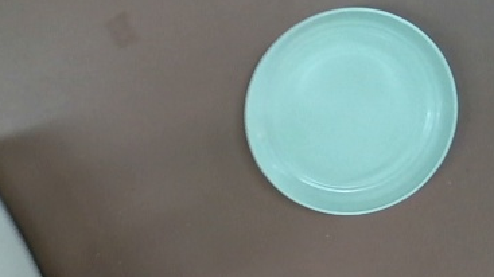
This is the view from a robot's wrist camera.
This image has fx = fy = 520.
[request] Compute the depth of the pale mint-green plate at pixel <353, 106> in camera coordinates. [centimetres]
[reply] about 51 cm
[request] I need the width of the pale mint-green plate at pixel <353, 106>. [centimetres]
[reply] about 20 cm
